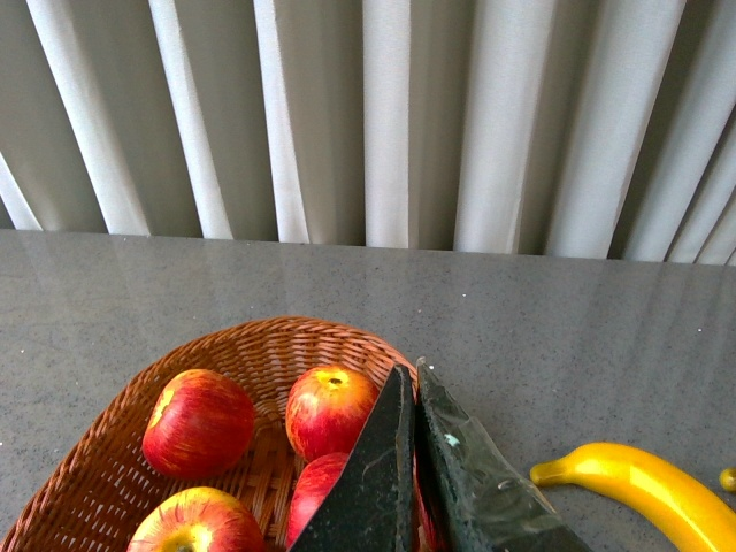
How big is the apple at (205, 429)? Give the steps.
True span ≈ 6.9 cm
Edge pixels: (154, 409), (248, 446)
Span in pixels = √((248 - 154)² + (446 - 409)²) = 101 px
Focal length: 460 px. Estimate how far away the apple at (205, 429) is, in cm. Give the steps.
Distance = focal length · true span / span in pixels = 460 · 6.9 / 101 = 31.4 cm
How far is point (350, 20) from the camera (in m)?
0.546
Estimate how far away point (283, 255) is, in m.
0.663
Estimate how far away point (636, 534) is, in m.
0.315
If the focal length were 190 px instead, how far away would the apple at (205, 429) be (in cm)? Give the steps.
Distance = focal length · true span / span in pixels = 190 · 6.9 / 101 = 13.0 cm
